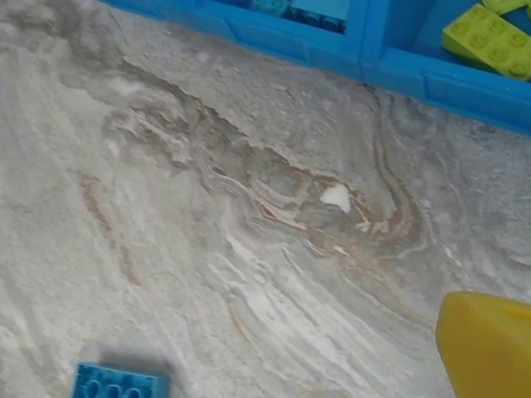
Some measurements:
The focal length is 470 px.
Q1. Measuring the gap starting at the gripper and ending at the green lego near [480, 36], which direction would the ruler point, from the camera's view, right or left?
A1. right

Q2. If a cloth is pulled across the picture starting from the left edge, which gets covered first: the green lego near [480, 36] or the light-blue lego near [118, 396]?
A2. the light-blue lego

